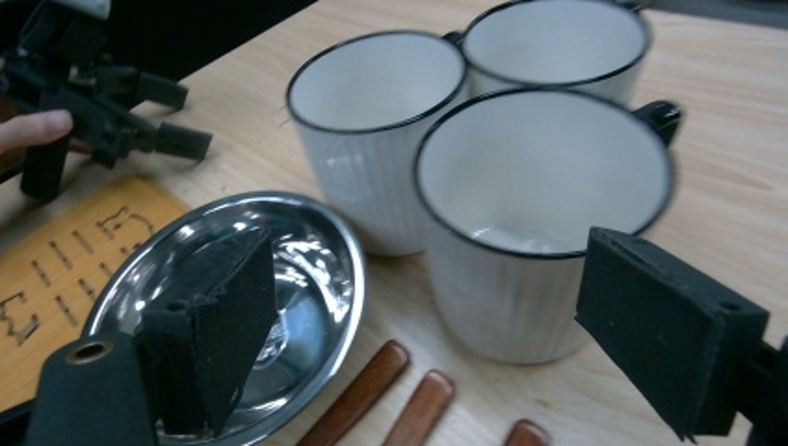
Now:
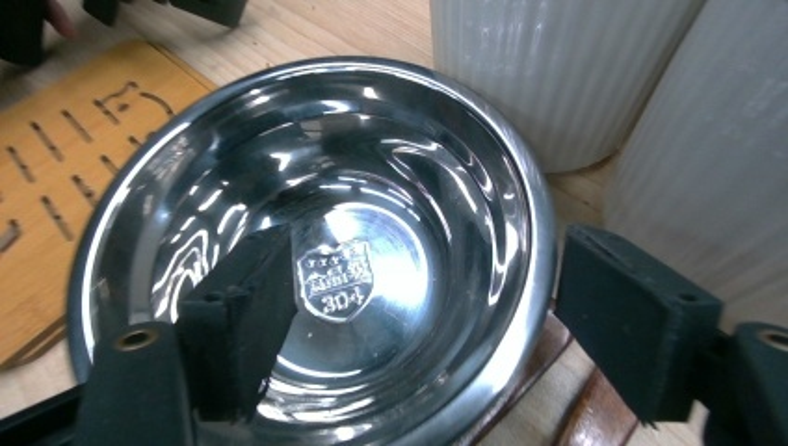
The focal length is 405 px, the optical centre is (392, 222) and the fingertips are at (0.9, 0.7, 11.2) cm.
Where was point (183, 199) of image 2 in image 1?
[151, 296]
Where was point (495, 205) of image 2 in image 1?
[343, 276]
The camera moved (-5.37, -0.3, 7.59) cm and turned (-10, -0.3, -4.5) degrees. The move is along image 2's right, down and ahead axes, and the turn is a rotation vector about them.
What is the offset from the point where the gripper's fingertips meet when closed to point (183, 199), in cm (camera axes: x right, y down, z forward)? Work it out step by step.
Same point in image 1: (151, 296)
Lens distortion: small
With the camera's turn undone = (151, 296) rotated by (10, 0.3, 4.5) degrees = (155, 206)
Shift in x = 155 − 183 = -28 px
Pixels from centre = 155 − 392 = -237 px
Depth = (focal length × move right − pixels from centre × move ahead) ÷ shift = (405 × (-5.37) − (-237) × 7.59) ÷ (-28) = (-2174.85 − (-1798.83)) ÷ (-28) = -376.02 ÷ (-28) = 13.4 cm
Right of the camera = (x − centre x) × depth ÷ focal length = (183 − 392) × 13.4 ÷ 405 = -6.9 cm
Down from the camera = (y − centre y) × depth ÷ focal length = (199 − 222) × 13.4 ÷ 405 = -0.8 cm
From the fingertips = (right, down, depth) − fingertips = (-6.9, -0.8, 13.4) − (0.9, 0.7, 11.2) = (-7.8, -1.5, 2.2) cm
Is that point where the fingertips would close? no
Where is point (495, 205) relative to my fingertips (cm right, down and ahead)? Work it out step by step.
Same point in image 1: (343, 276)
Lens distortion: small
With the camera's turn undone = (343, 276) rotated by (10, 0.3, 4.5) degrees = (344, 201)
Shift in x = 344 − 495 = -151 px
Pixels from centre = 344 − 392 = -48 px
Depth = (focal length × move right − pixels from centre × move ahead) ÷ shift = (405 × (-5.37) − (-48) × 7.59) ÷ (-151) = (-2174.85 − (-364.32)) ÷ (-151) = -1810.53 ÷ (-151) = 12.0 cm
Right of the camera = (x − centre x) × depth ÷ focal length = (495 − 392) × 12.0 ÷ 405 = 3.1 cm
Down from the camera = (y − centre y) × depth ÷ focal length = (205 − 222) × 12.0 ÷ 405 = -0.5 cm
From the fingertips = (right, down, depth) − fingertips = (3.1, -0.5, 12.0) − (0.9, 0.7, 11.2) = (2.2, -1.2, 0.8) cm
Is that point where the fingertips would close? maybe
